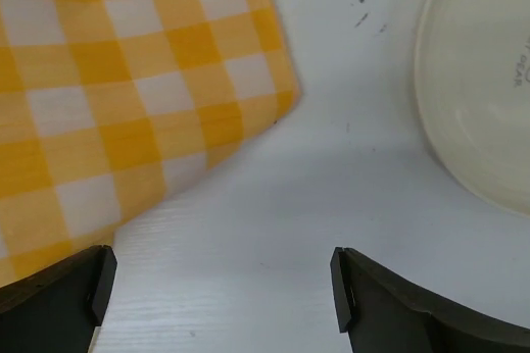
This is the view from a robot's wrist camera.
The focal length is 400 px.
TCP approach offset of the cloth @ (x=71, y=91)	8.7 cm
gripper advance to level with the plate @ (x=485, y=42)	15.6 cm
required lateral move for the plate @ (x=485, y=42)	Right
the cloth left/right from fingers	7.6 cm left
